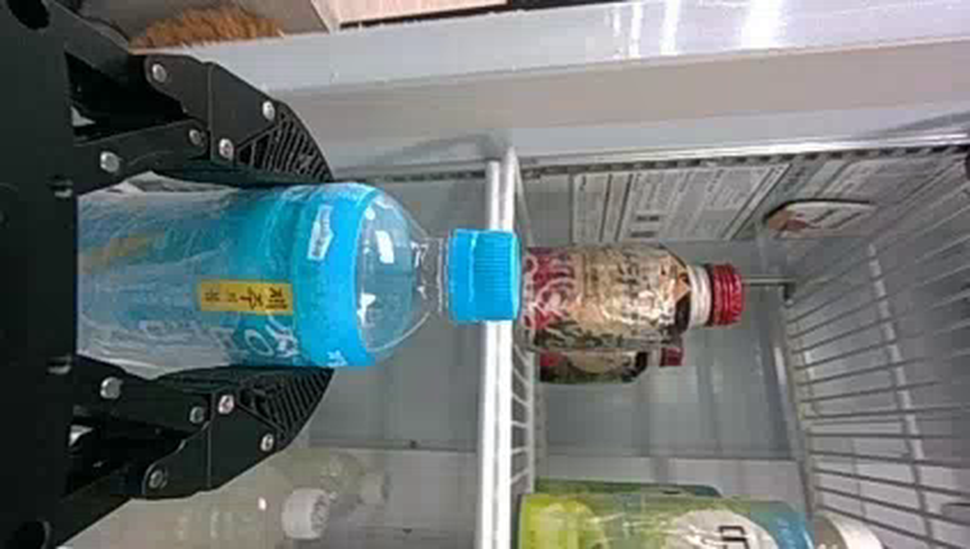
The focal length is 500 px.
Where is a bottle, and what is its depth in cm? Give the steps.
Location: (293, 275)
Endpoints: (295, 187), (301, 363)
Size in the image = sqrt((301 - 295)^2 + (363 - 187)^2) = 176 px
Physical size ≈ 5.6 cm
Depth = focal length * physical size / size in the image = 500 * 5.6 / 176 = 15.9 cm
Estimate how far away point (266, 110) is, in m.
0.152
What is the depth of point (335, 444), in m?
0.612
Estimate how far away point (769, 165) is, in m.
0.321
